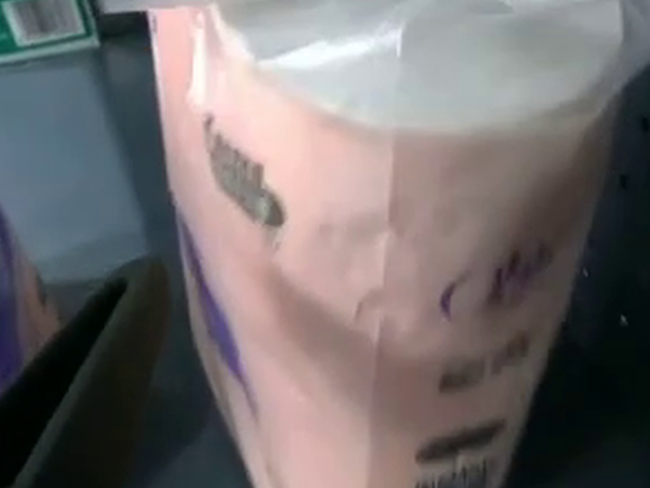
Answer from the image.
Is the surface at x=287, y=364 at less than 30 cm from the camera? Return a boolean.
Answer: true
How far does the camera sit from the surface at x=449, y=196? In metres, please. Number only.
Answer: 0.126
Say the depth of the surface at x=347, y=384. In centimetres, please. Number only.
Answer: 16.3
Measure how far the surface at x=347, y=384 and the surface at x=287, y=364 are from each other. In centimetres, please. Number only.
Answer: 1.5
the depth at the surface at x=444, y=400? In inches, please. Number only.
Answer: 6.6
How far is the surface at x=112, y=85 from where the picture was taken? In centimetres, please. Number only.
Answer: 47.7
